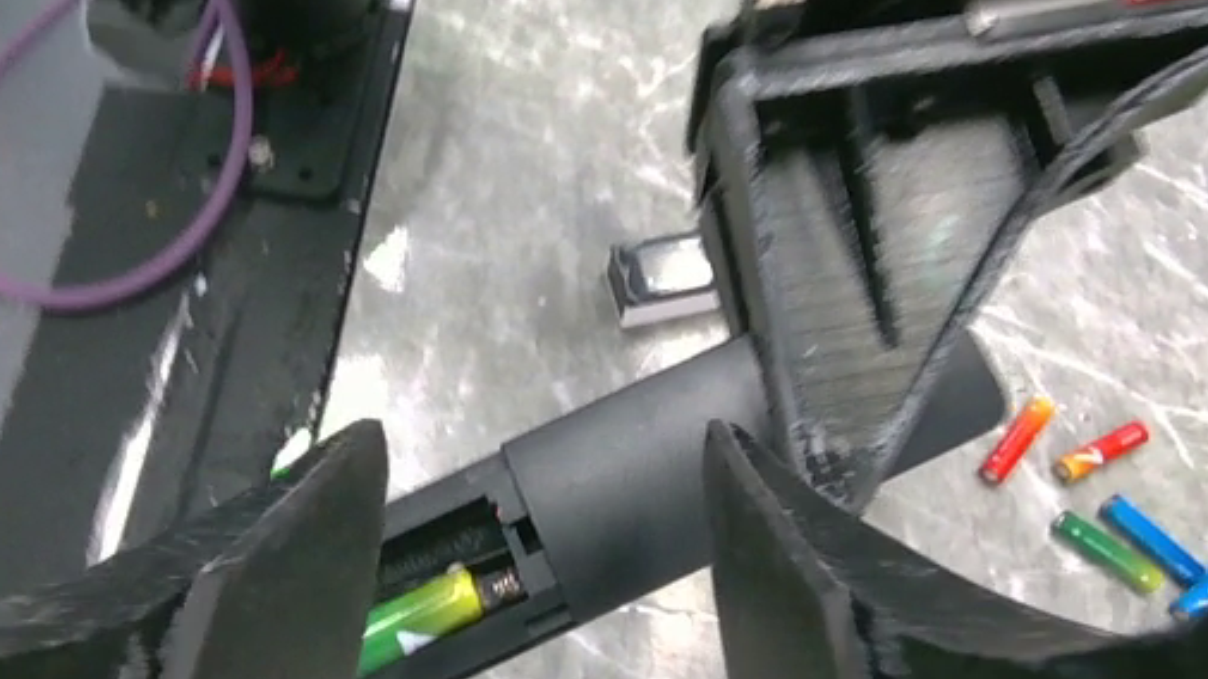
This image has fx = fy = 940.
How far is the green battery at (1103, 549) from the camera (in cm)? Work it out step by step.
Real size: about 4.6 cm
Edges: (1059, 519), (1158, 586)
Apparent size = sqrt((1158 - 1059)^2 + (586 - 519)^2) = 120 px
Distance = focal length * real size / apparent size = 940 * 4.6 / 120 = 36.0 cm
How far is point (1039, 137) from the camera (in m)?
0.18
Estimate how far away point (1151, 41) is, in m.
0.18
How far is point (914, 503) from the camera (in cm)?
38.4
